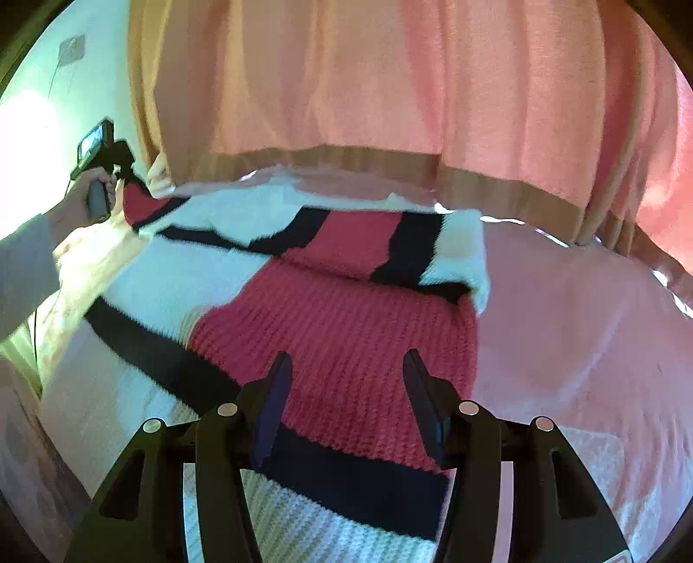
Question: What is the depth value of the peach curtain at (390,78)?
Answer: 32.6 cm

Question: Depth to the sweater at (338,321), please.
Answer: 22.2 cm

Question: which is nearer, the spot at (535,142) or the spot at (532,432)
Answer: the spot at (532,432)

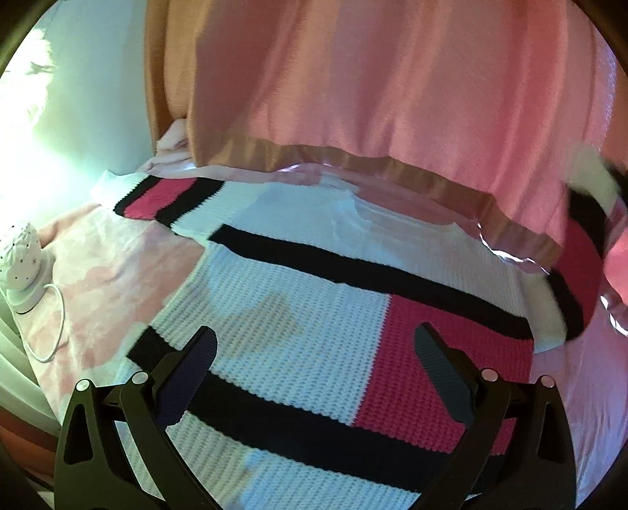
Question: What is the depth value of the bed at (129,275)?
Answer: 24.7 cm

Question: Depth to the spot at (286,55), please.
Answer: 28.4 cm

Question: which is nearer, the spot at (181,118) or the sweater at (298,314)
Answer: the sweater at (298,314)

